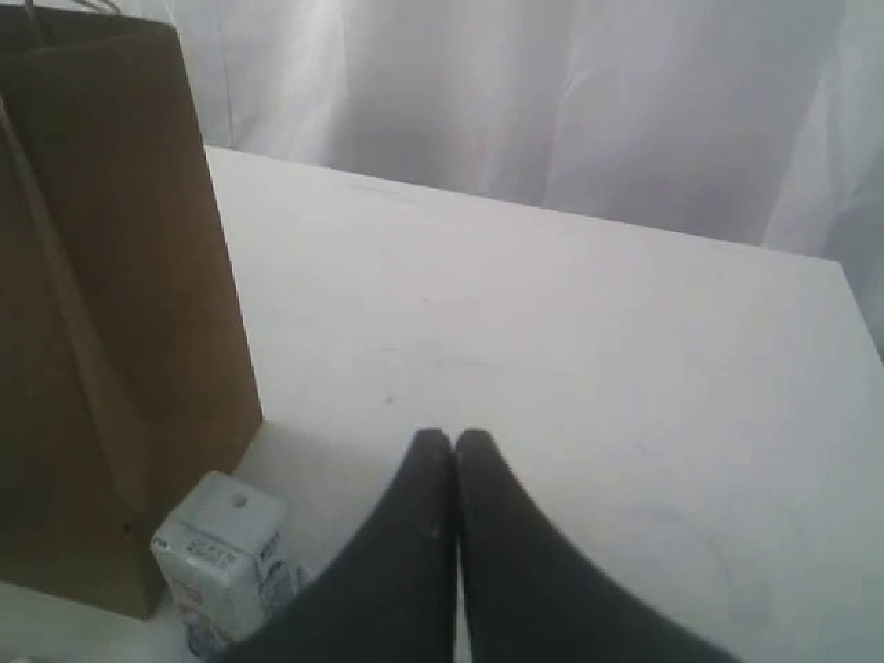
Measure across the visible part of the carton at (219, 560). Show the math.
Real size ≈ 5.2 cm
Opposite edges: (166, 581), (282, 536)
Apparent size = √((282 - 166)² + (581 - 536)²) = 124 px
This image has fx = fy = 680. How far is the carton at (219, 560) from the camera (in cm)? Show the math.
Depth = focal length · real size / apparent size = 680 · 5.2 / 124 = 28.5 cm
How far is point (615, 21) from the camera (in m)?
0.671
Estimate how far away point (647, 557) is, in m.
0.409
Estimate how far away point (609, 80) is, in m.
0.707
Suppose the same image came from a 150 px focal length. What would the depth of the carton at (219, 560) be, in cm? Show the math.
Depth = focal length · real size / apparent size = 150 · 5.2 / 124 = 6.3 cm
